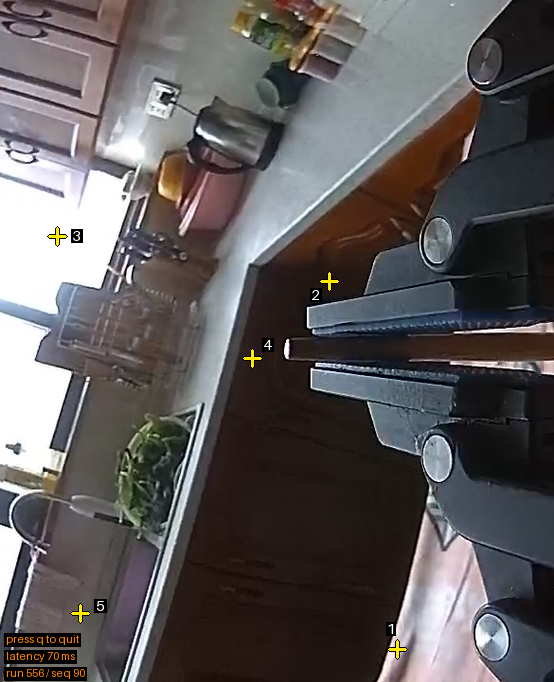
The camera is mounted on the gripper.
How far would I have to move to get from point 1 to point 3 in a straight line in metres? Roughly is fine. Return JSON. {"value_m": 1.9}
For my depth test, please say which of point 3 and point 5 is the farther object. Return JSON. {"value": "point 3"}
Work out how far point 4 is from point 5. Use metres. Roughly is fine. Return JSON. {"value_m": 1.0}
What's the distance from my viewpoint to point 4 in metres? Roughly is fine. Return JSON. {"value_m": 1.4}
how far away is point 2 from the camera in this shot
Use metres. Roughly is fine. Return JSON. {"value_m": 1.4}
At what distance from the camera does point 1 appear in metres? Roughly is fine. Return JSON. {"value_m": 0.5}
